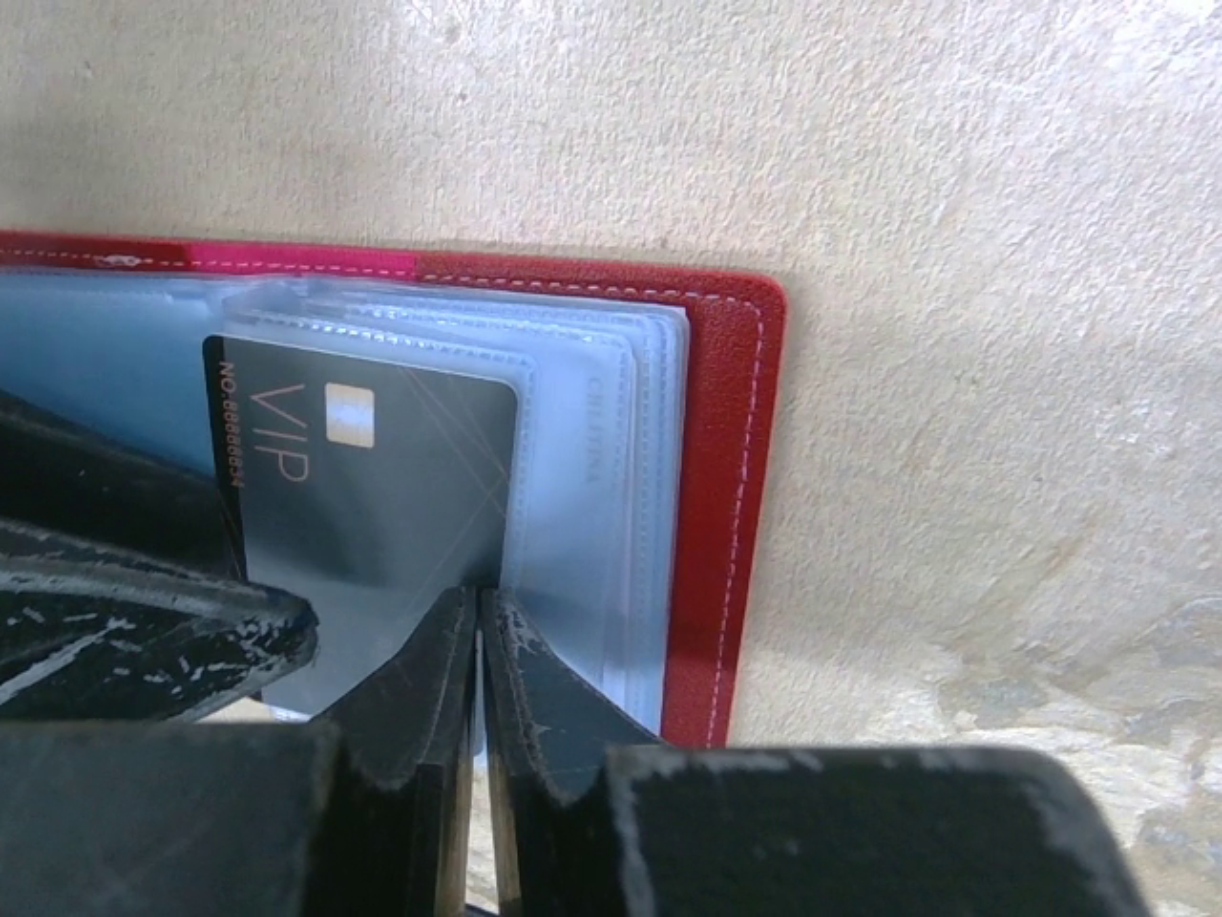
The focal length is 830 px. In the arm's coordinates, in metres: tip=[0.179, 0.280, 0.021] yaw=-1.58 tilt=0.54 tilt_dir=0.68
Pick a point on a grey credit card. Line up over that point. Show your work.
Grey credit card: at (363, 444)
Going straight down, the gripper lands at: (505, 577)
Gap right in the picture ≈ -0.021 m
Gap up in the picture ≈ 0.031 m
Picture right, in the arm's axes = (cos(yaw), sin(yaw)) = (cos(-1.58), sin(-1.58)) = (-0.009, -1.000)
Picture up, in the arm's axes = (-sin(yaw), cos(yaw)) = (1.000, -0.009)
Move = gap right × picture right + gap up × picture up = -0.021 × (-0.009, -1.000) + 0.031 × (1.000, -0.009) = (0.031, 0.021) m
New position = tip + move = (0.179, 0.280) + (0.031, 0.021) = (0.210, 0.301) m
Distance to move = √(0.031² + 0.021²) = 0.037 m
Lined up to begin with (within 0.02 m)? 0.037 ≥ 0.02, so no
